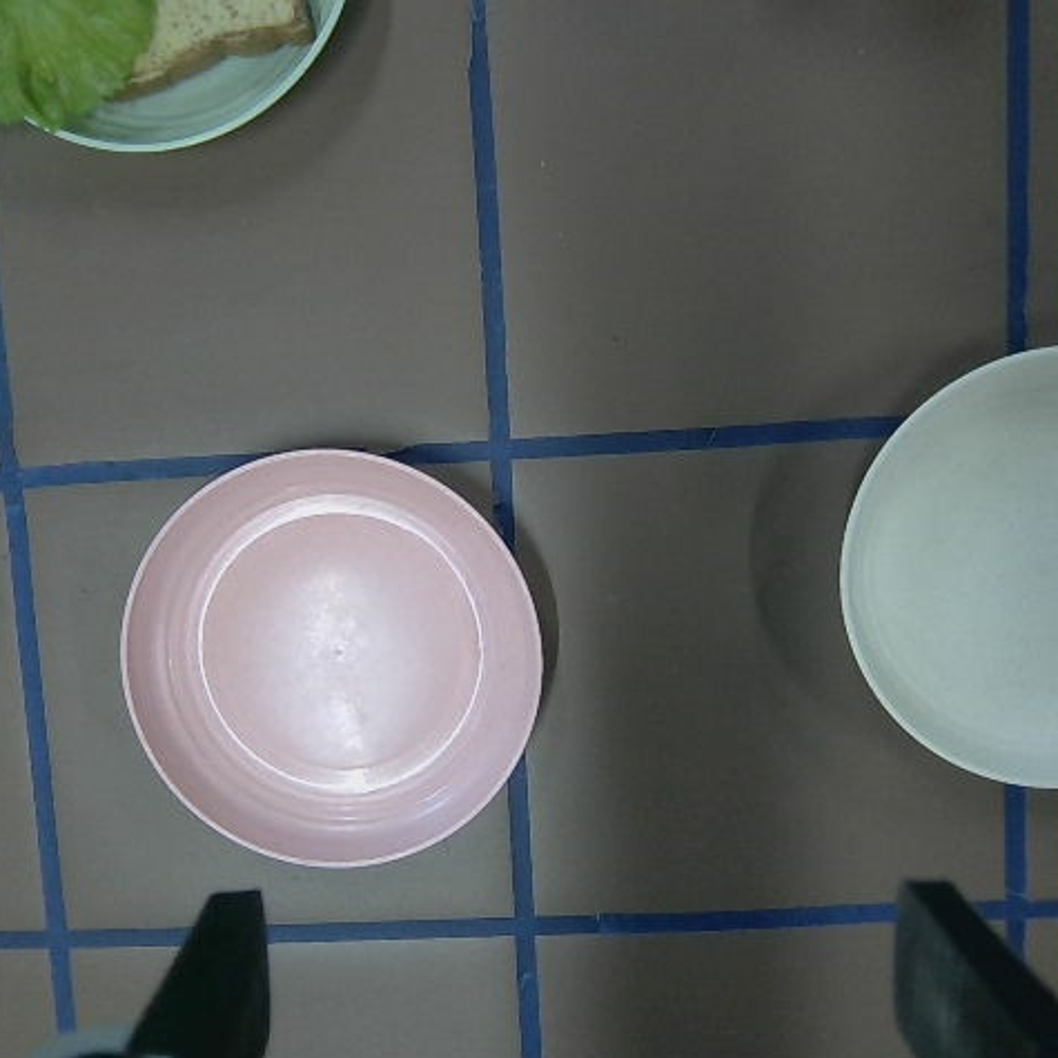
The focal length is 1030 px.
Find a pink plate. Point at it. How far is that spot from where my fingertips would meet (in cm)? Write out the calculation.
Where the fingertips would meet: at (573, 909), depth ≈ 16.0 cm
Pink plate: at (332, 644), depth ≈ 51.2 cm
Forward = object depth - fingertip depth = 51.2 - 16.0 = 35.2 cm
Right of the fingertips ≈ -9.2 cm
Down from the fingertips ≈ -0.5 cm
Straight-line distance = sqrt(forward^2 + right^2 + down^2) = sqrt(35.2^2 + (-9.2)^2 + (-0.5)^2) = 36.4 cm
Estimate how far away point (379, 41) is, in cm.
48.2
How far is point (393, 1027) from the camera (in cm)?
53.4
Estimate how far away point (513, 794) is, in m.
0.52
